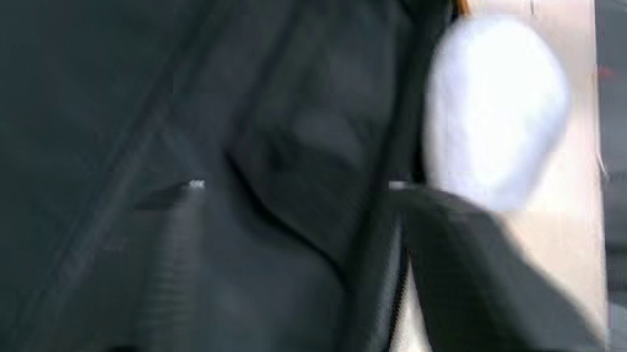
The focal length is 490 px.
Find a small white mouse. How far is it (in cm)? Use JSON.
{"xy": [498, 91], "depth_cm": 19.2}
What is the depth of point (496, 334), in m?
0.061
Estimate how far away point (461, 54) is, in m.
0.200
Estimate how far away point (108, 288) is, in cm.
6.3
